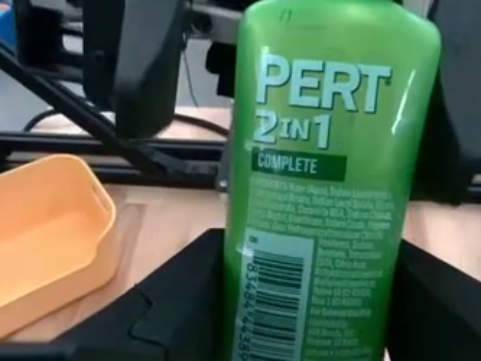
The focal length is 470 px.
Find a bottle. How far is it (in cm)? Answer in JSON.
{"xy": [338, 52], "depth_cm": 7.7}
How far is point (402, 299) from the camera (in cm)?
8.5
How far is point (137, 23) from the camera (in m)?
0.104
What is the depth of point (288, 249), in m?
0.083
